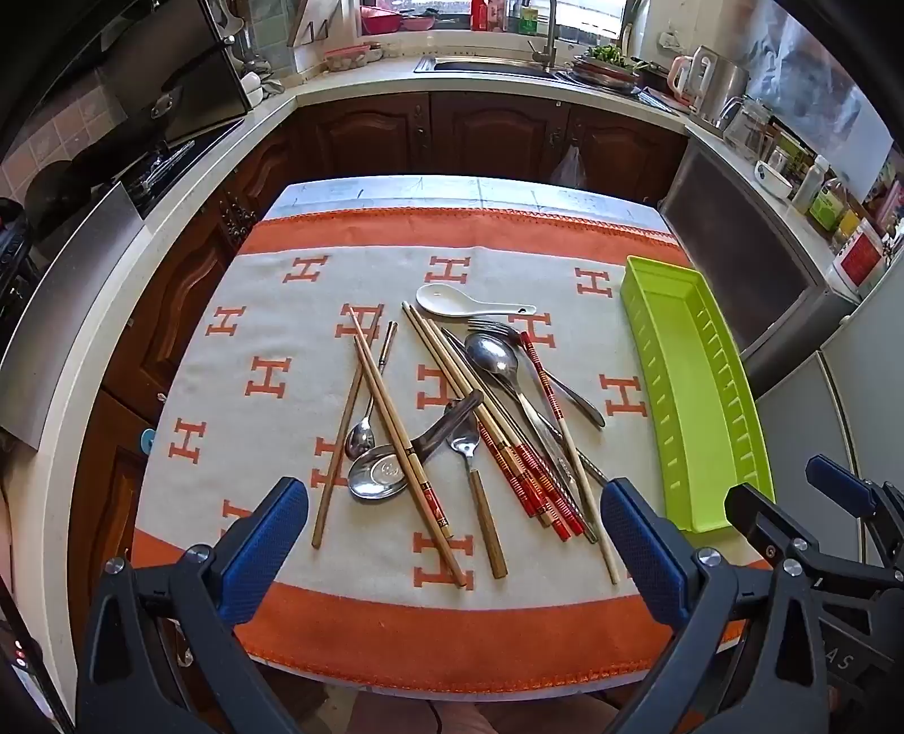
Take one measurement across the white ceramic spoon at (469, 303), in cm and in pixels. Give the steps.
Physical size ≈ 12.5 cm
Edges: (416, 296), (535, 313)
Size in pixels = √((535 - 416)² + (313 - 296)²) = 120 px
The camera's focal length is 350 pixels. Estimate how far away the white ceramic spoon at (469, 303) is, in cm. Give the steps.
Distance from the camera = focal length · physical size / size in pixels = 350 · 12.5 / 120 = 36.5 cm
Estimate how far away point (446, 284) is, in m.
0.37
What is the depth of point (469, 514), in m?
0.26
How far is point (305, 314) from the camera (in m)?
0.35
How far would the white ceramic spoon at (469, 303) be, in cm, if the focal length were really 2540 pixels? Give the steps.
Distance from the camera = focal length · physical size / size in pixels = 2540 · 12.5 / 120 = 264.6 cm
